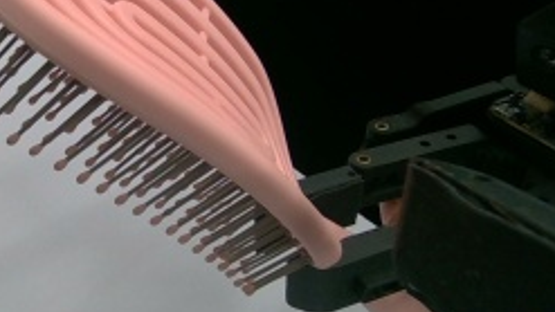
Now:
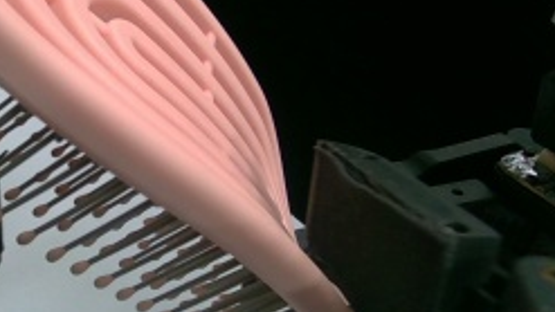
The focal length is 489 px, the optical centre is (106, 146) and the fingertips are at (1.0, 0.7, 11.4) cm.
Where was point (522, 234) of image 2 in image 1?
[515, 170]
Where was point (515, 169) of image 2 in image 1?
[504, 111]
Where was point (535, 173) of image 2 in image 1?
[520, 112]
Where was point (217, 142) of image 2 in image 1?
[213, 96]
